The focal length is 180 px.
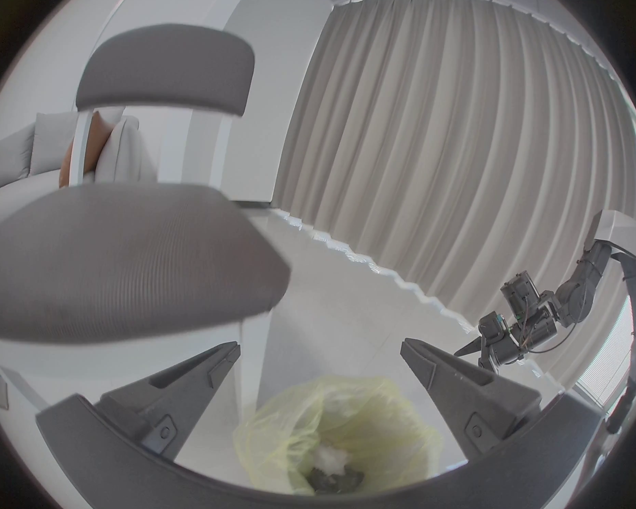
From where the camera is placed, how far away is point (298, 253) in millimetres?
1227

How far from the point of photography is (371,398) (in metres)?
0.240

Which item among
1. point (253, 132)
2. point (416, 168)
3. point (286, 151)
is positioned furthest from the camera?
point (286, 151)

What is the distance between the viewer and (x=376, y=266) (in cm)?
136.5

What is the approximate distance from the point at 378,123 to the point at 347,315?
1401 mm

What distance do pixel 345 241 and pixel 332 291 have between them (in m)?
0.701

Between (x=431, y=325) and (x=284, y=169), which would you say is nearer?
(x=431, y=325)

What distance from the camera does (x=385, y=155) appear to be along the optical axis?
116.4 centimetres

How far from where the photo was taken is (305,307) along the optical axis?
0.756 metres

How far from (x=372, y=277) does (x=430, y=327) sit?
510 mm

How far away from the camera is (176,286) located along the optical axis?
3.37 inches

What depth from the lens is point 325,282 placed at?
99.5cm

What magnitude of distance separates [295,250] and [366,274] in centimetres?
53.4

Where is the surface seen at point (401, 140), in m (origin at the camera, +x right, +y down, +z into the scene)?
(0.602, -0.819, 1.065)

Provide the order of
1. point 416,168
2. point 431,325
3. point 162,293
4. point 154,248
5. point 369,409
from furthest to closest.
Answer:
point 416,168, point 431,325, point 369,409, point 154,248, point 162,293

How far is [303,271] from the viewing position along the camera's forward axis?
1.031m

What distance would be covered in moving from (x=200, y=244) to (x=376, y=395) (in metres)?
0.338

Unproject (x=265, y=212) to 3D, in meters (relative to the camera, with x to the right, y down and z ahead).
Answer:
(-0.591, -0.474, 1.912)

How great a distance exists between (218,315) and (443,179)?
1349 millimetres

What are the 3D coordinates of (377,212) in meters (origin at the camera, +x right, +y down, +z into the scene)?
(0.451, -0.315, 1.283)

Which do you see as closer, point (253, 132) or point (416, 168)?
point (416, 168)

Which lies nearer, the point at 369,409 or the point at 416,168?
the point at 369,409

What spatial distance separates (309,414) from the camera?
0.194 meters
